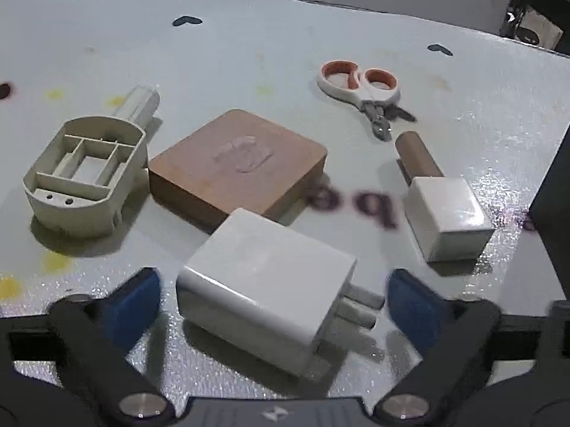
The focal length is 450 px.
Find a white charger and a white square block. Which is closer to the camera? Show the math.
White charger: pixel (267, 287), depth ≈ 14.2 cm
White square block: pixel (449, 222), depth ≈ 18.9 cm
Depths: 14.2 < 18.9
Closer to the camera: white charger
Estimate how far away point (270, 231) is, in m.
0.163
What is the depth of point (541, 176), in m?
0.264
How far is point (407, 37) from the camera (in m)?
0.445
